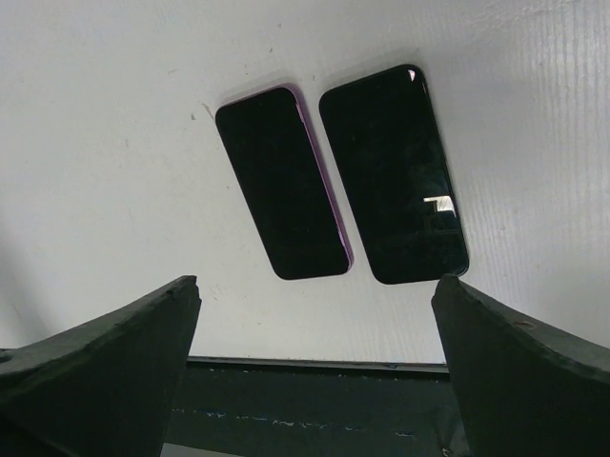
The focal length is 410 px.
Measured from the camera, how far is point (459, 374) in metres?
0.126

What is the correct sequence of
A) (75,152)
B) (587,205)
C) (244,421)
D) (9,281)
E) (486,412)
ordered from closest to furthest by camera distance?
(486,412), (587,205), (75,152), (244,421), (9,281)

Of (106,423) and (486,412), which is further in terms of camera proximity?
(486,412)

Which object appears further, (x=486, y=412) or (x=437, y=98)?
(x=437, y=98)

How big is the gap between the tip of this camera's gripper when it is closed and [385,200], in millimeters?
150

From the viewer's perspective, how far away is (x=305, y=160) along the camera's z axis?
29.5 cm

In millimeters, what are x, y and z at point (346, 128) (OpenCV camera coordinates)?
(28, -67, 275)

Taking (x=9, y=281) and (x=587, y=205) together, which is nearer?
(x=587, y=205)

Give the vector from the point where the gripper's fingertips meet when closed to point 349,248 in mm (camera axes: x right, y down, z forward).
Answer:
(29, -3, 166)

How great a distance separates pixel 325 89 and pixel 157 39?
139 mm

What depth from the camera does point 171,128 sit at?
0.342 metres

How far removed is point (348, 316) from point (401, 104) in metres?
0.178

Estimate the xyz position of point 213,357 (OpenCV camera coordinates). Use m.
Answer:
(-0.097, 0.137, 0.438)

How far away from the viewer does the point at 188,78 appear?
1.042 ft

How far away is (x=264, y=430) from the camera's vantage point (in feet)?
1.469

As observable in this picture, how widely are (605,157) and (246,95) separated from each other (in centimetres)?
23.6

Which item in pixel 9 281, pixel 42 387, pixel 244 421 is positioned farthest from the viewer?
pixel 9 281

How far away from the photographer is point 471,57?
236mm

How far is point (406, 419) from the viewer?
0.361 meters

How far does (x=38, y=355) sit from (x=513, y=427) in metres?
0.105

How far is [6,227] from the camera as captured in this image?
1.619ft

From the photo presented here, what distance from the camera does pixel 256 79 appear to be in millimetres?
296

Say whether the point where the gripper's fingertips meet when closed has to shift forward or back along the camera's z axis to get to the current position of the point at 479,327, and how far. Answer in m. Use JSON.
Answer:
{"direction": "back", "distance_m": 0.037}

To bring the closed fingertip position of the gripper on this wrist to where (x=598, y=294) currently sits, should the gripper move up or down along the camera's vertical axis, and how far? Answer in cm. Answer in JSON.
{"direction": "down", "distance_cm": 2.4}

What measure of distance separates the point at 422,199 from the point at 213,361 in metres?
0.290

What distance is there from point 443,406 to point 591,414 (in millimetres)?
297

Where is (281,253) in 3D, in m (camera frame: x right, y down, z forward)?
(-0.019, 0.021, 0.338)
